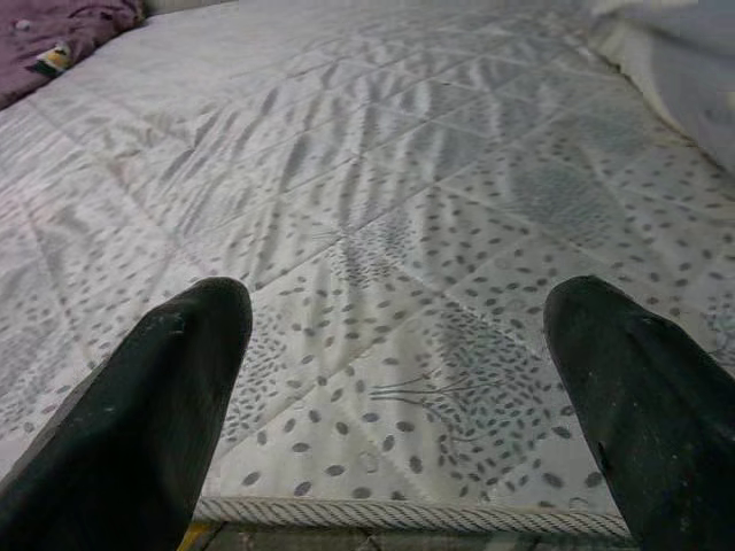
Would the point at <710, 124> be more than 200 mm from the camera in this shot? yes
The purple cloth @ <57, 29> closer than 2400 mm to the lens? yes
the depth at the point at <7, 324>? 355 mm
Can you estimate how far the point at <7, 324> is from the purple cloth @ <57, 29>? 1040 mm
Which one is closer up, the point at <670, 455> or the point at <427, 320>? the point at <670, 455>
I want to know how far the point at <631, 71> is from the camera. 493 mm
